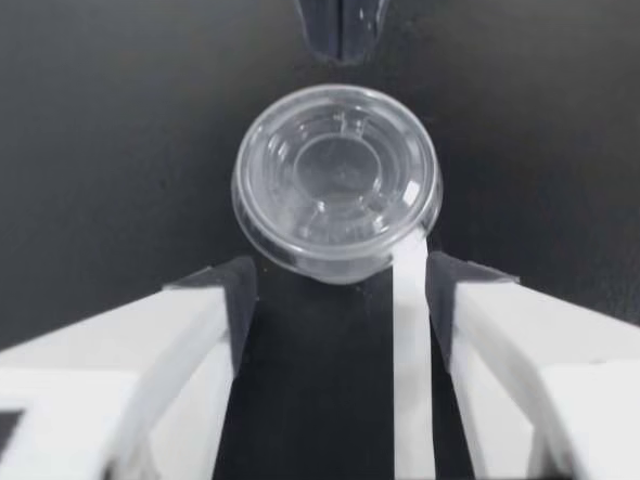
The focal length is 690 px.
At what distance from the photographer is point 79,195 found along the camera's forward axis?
164 mm

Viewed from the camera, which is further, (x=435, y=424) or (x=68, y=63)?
(x=68, y=63)

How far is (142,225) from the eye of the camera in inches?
6.30

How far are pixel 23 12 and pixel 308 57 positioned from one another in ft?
0.26

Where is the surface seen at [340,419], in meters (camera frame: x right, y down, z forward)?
(0.004, 0.036, 0.139)

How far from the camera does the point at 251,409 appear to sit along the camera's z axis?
0.461 feet

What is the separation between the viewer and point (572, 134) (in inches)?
6.37

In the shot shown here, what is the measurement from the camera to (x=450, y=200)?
157 mm

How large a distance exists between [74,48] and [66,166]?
0.118 feet

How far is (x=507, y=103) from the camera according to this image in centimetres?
16.7

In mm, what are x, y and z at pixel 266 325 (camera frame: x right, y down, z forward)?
(-11, 18, 148)

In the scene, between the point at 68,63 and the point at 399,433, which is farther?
the point at 68,63

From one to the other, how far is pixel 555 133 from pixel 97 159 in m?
0.11

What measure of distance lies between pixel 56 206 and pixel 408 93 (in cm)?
8.8

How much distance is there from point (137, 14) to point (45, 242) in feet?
0.22

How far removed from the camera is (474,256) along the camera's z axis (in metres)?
0.15

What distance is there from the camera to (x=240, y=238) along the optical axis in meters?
0.16

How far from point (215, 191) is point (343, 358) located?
1.97 inches

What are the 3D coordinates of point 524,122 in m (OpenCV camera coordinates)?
(0.049, -0.028, 0.164)

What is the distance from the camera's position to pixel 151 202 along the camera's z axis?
162 millimetres

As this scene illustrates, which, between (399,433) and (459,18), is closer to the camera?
(399,433)
